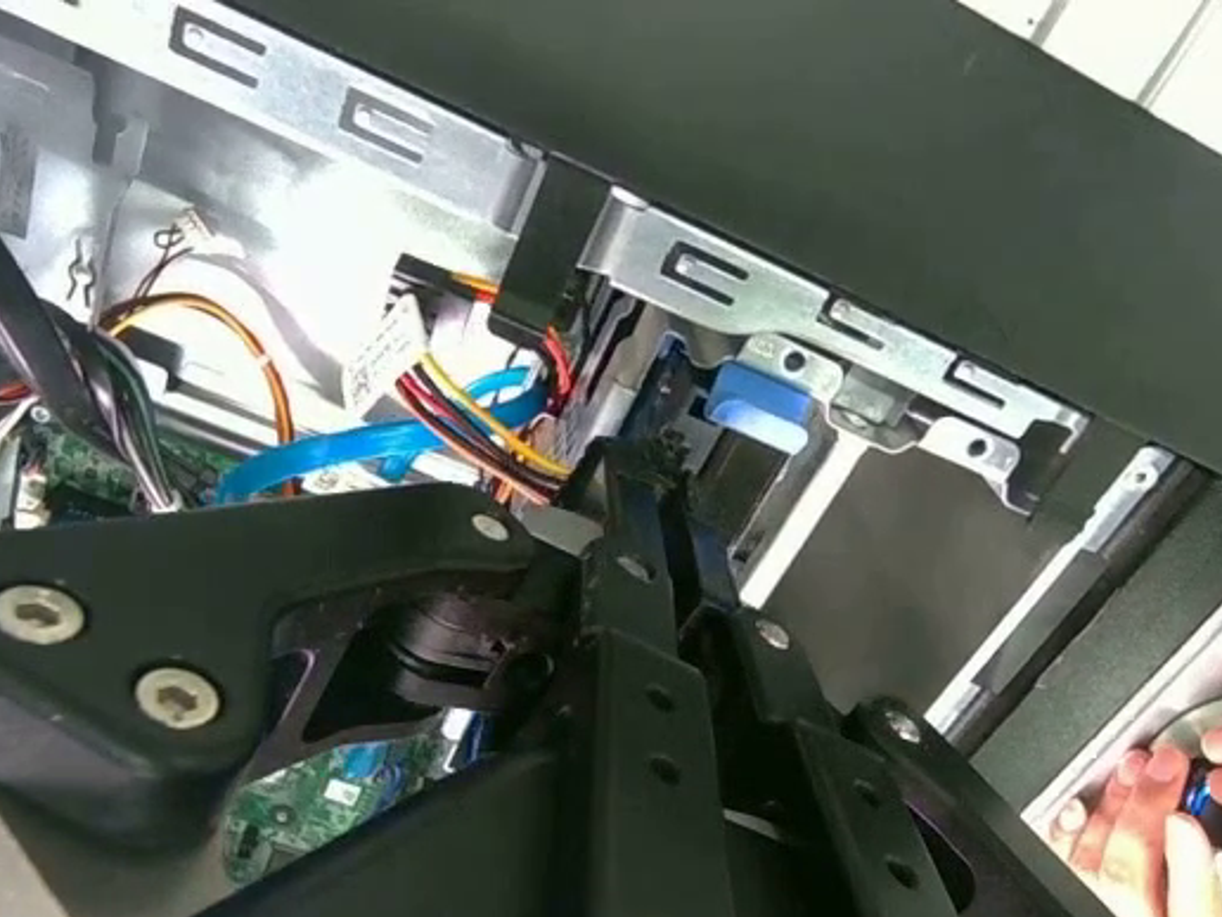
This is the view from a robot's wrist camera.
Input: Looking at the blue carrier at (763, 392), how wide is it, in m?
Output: 0.010 m
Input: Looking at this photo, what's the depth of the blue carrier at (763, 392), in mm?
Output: 150 mm
